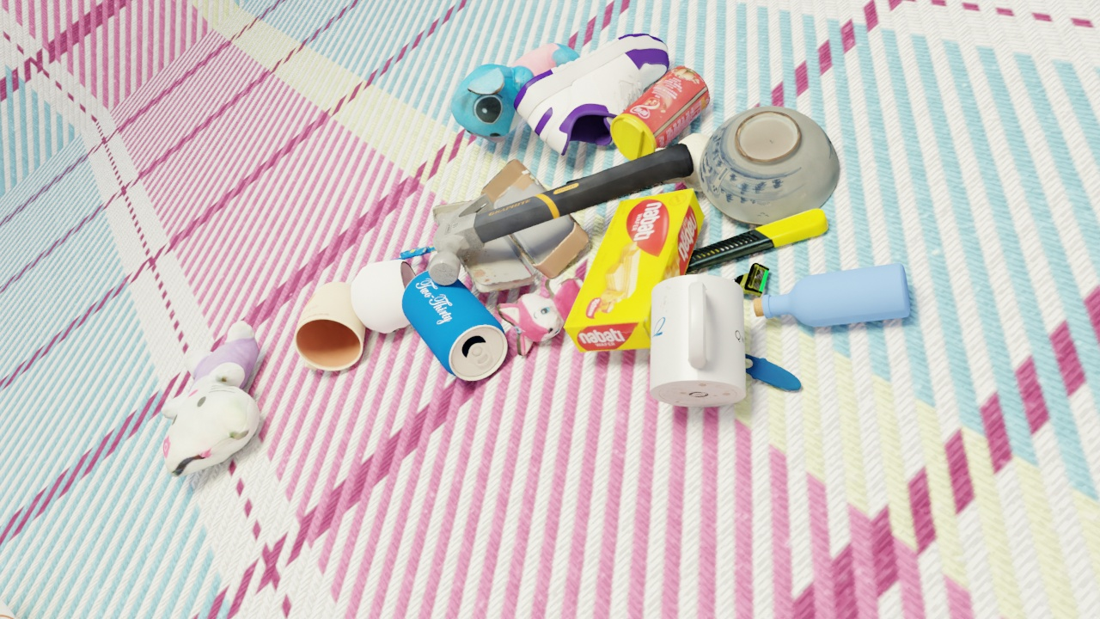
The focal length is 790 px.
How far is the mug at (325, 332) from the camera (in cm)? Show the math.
Opposite edges: (331, 282), (331, 371)
Physical span across the line of sight ≈ 11.6 cm
Apparent span = 371 - 282 = 89 px
Depth = focal length × physical span / apparent span = 790 × 11.6 / 89 = 103.0 cm
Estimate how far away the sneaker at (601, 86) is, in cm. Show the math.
Opposite edges: (519, 116), (667, 48)
Physical span across the line of sight ≈ 21.6 cm
Apparent span = √((667 - 519)² + (116 - 48)²) = 163 px
Depth = focal length × physical span / apparent span = 790 × 21.6 / 163 = 104.7 cm
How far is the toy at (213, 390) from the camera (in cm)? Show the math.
Opposite edges: (259, 348), (170, 473)
Physical span across the line of sight ≈ 20.1 cm
Apparent span = √((259 - 170)² + (473 - 348)²) = 153 px
Depth = focal length × physical span / apparent span = 790 × 20.1 / 153 = 103.8 cm
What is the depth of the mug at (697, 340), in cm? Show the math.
Opposite edges: (697, 274), (697, 407)
Physical span across the line of sight ≈ 11.7 cm
Apparent span = 407 - 274 = 133 px
Depth = focal length × physical span / apparent span = 790 × 11.7 / 133 = 69.5 cm
